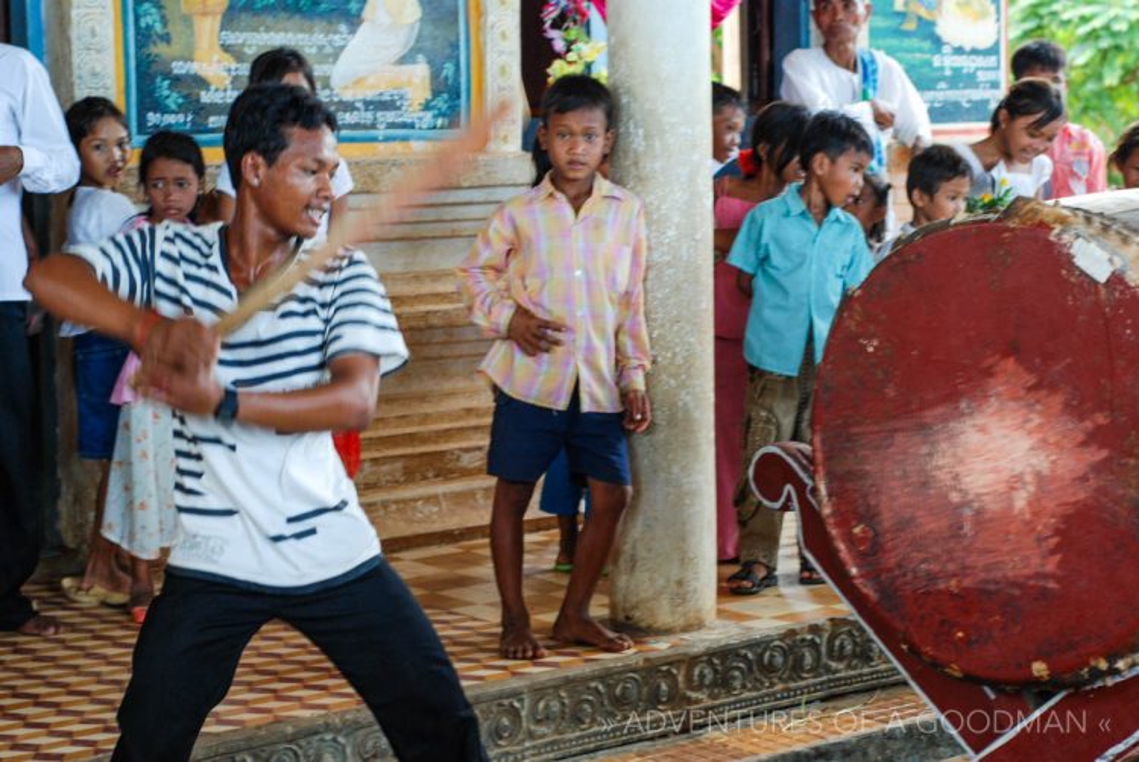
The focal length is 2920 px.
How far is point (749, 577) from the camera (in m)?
9.90
